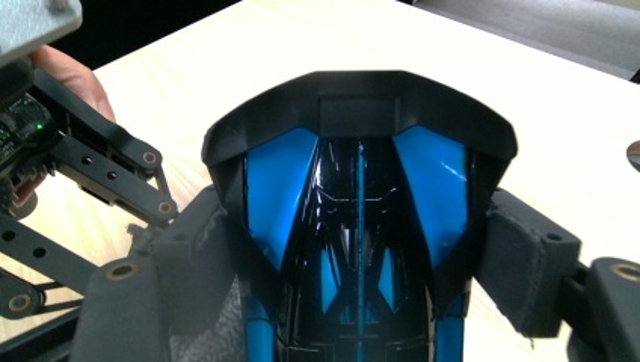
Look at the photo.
camera-to-spot at pixel x=372, y=59 distance: 38 cm.
estimated depth of the spot at pixel x=329, y=323: 8 cm.
the spot at pixel x=17, y=202 depth value: 13 cm.
estimated depth of the spot at pixel x=621, y=127: 28 cm.
which farther the spot at pixel x=55, y=230 vs the spot at pixel x=366, y=172: The spot at pixel x=55, y=230.
camera range to the spot at pixel x=554, y=26: 153 cm.
line length the spot at pixel x=554, y=26 to the spot at pixel x=55, y=230: 198 cm.
